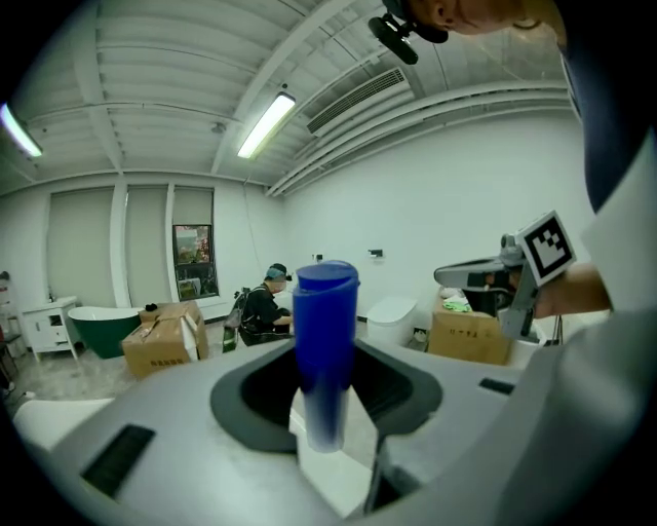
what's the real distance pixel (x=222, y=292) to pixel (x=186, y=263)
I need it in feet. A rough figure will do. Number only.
3
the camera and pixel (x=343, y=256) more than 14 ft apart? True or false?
False
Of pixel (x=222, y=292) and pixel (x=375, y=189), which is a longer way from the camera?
pixel (x=222, y=292)
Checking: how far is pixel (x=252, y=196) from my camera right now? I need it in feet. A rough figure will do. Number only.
10
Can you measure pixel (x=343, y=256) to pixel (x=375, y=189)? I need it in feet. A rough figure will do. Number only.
4
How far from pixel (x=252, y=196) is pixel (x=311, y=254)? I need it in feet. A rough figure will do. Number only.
6
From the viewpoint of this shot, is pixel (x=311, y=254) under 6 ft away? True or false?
False
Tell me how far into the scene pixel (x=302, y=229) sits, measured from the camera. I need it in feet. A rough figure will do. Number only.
10
